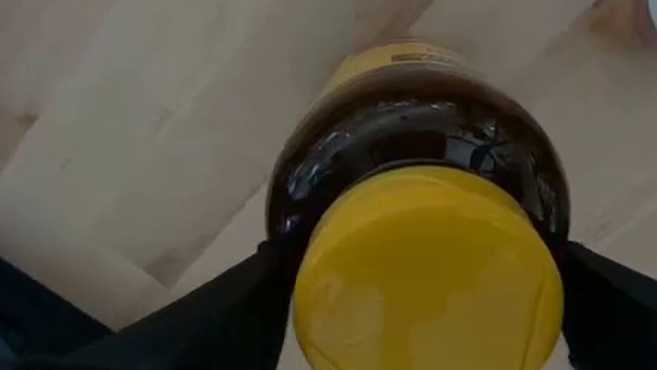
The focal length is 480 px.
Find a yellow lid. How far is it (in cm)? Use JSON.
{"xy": [429, 295], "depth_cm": 7.8}
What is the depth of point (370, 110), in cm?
9.7
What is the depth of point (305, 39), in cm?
19.6
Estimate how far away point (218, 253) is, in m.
0.235
